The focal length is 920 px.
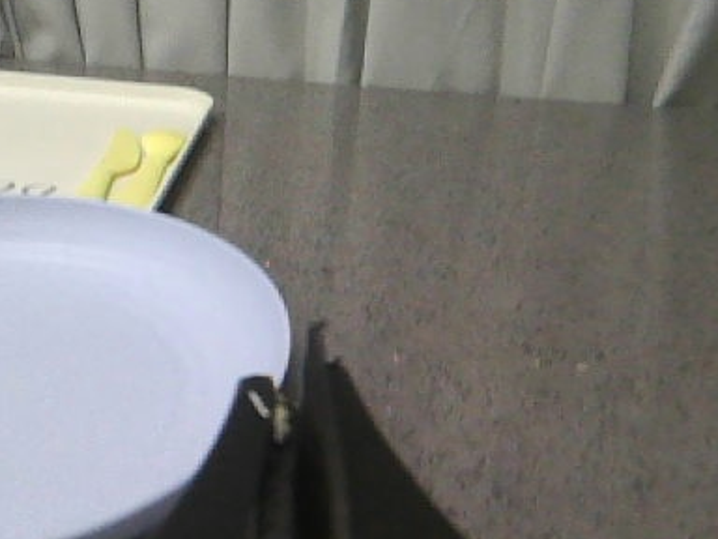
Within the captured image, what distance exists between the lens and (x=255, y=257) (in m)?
0.44

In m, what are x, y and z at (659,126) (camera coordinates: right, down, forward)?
(0.224, -0.108, 0.711)

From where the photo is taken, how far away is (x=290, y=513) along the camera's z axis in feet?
0.30

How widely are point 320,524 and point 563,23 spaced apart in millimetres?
693

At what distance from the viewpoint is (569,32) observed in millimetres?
729

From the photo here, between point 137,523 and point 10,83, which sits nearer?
point 137,523

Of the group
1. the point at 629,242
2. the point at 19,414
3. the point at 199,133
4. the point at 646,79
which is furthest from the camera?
the point at 646,79

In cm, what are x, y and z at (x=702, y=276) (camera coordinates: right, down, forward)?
(16.5, 0.2, 46.8)

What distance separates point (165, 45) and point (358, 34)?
0.16 m

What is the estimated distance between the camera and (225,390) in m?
0.32

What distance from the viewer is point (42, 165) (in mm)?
522

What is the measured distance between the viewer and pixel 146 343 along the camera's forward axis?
34.6 centimetres

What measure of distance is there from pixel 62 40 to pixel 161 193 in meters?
0.35

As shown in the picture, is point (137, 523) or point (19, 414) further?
point (19, 414)

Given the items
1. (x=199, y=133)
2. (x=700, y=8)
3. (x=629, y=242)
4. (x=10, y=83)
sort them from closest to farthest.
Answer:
(x=629, y=242), (x=199, y=133), (x=10, y=83), (x=700, y=8)

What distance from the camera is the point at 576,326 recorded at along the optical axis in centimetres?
40.8

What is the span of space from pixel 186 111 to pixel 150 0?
0.16m

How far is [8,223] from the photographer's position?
39.2 cm

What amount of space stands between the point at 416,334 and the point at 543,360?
0.167 ft

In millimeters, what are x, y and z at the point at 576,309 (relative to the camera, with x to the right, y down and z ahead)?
(96, 17, 423)

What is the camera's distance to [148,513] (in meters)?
0.24

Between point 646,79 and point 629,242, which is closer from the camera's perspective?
point 629,242

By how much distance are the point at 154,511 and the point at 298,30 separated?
57.7cm
